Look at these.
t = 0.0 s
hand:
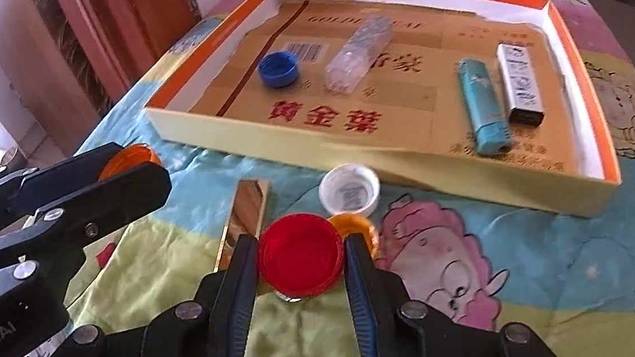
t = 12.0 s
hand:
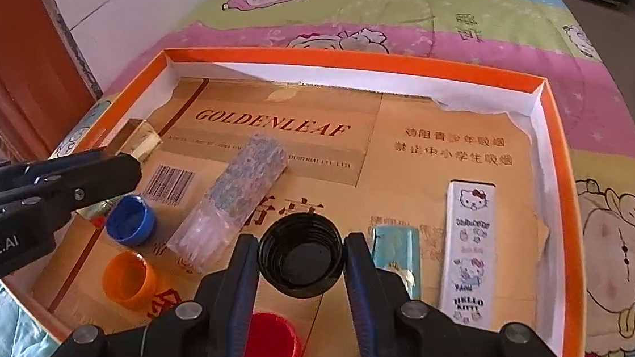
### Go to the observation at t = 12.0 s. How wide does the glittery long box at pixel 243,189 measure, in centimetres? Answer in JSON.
{"value_cm": 2.5}

